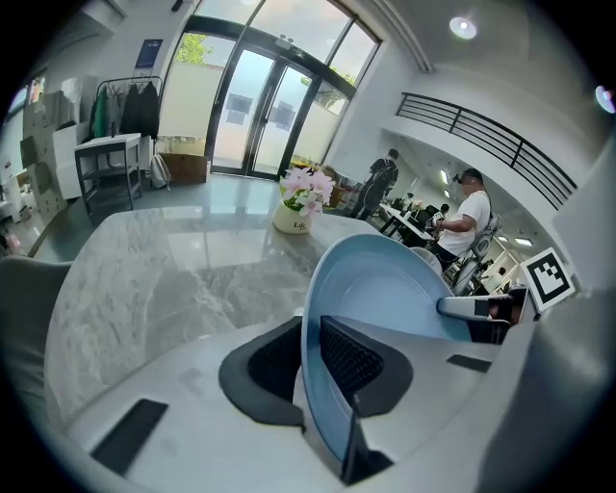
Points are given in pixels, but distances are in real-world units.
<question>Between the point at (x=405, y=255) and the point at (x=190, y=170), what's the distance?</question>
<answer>2.71 meters</answer>
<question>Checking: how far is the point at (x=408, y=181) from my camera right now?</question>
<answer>5.11 meters</answer>
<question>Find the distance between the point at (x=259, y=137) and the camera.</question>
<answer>2.29 meters</answer>
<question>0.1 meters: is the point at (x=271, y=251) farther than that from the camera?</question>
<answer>Yes</answer>
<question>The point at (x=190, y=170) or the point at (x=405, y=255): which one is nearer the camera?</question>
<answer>The point at (x=405, y=255)</answer>
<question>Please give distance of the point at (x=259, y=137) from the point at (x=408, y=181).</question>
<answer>5.81 meters</answer>
